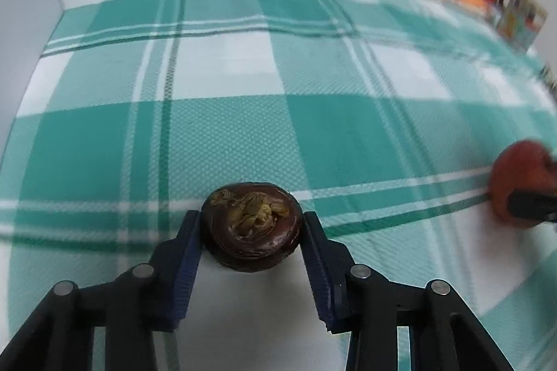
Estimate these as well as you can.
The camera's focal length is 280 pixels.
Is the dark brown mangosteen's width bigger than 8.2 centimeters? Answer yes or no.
No

